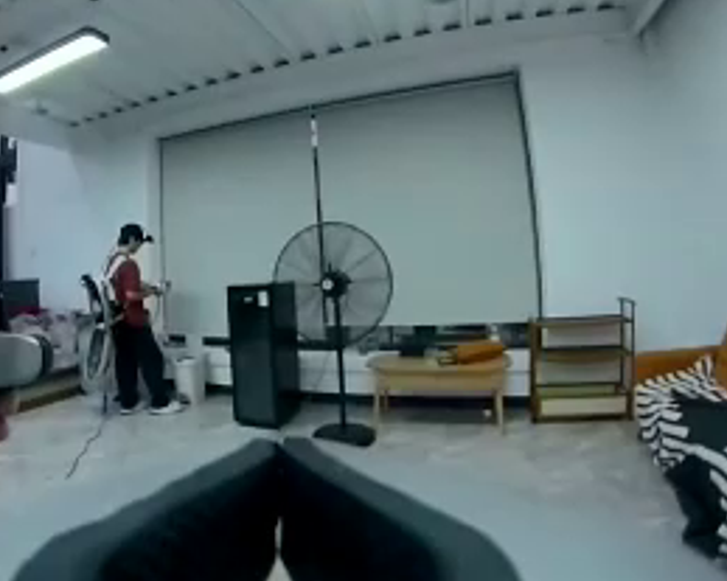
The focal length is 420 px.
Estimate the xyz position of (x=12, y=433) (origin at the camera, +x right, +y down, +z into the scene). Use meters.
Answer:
(-2.545, 1.176, 2.466)

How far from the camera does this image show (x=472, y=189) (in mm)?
3422

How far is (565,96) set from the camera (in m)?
3.02

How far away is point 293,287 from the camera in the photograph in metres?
3.25

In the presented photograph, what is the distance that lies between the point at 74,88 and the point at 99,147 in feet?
3.46

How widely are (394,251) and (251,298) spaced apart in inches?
51.35

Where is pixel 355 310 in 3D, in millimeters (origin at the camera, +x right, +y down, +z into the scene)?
(-52, 130, 2793)

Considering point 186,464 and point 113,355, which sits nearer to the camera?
point 186,464

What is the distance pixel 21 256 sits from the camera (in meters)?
4.44

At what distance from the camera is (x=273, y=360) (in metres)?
2.96

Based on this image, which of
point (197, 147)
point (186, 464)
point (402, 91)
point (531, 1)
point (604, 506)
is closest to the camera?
point (604, 506)

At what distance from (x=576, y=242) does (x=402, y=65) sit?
6.389 ft

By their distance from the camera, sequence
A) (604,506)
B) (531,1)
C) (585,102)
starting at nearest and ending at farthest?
1. (604,506)
2. (531,1)
3. (585,102)

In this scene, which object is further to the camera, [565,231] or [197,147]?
[197,147]

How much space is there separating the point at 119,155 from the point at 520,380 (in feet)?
14.59

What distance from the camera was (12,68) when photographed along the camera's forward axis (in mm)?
1920

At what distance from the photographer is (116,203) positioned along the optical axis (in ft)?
13.13

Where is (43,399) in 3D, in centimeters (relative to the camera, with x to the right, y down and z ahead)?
(-286.2, 110.5, 318.3)

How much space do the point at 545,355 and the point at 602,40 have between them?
2.47 m

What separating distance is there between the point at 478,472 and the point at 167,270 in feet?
11.27

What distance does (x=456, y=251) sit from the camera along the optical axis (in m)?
3.50

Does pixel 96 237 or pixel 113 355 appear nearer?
pixel 113 355

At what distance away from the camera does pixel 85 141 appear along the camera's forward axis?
4031 millimetres
